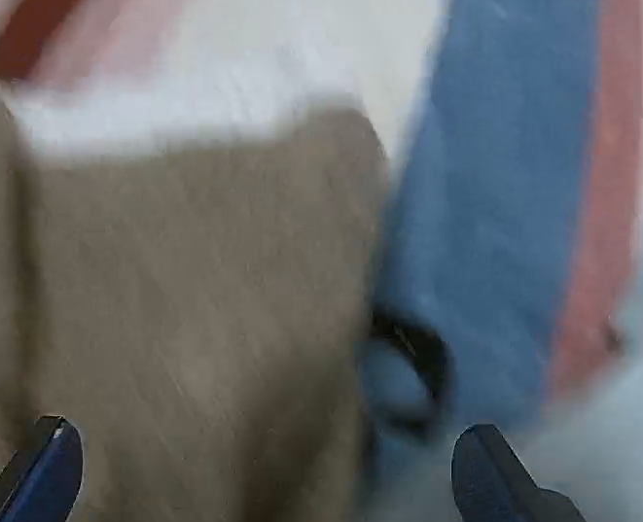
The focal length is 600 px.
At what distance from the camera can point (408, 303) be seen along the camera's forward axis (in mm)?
214

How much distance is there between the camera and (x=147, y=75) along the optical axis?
0.28m

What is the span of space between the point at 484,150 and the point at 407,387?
100 millimetres

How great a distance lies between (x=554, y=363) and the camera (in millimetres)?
199

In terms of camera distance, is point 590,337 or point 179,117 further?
point 179,117

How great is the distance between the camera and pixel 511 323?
0.678 ft

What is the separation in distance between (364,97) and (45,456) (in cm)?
20.1

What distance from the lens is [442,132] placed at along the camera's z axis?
23.9 cm

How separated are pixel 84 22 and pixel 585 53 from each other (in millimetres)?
267

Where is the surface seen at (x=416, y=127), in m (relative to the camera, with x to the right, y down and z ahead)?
(0.040, -0.055, 0.241)

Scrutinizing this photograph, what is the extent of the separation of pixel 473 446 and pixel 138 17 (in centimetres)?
28.6

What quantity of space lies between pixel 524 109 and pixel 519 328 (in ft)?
0.31

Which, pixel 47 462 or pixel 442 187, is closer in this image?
pixel 47 462

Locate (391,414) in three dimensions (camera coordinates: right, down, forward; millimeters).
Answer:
(25, 52, 201)

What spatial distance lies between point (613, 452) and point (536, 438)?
19 millimetres

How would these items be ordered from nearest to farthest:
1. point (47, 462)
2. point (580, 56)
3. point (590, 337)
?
point (47, 462) < point (590, 337) < point (580, 56)

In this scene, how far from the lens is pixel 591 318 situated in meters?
0.20

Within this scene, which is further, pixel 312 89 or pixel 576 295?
pixel 312 89

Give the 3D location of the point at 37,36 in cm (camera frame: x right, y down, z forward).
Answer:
(-16.7, -13.6, 31.2)

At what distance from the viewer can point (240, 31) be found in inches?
11.02

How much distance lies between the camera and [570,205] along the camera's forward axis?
220 mm

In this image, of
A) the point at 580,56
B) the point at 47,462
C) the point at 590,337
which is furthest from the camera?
the point at 580,56

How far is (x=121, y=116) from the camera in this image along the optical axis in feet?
0.84
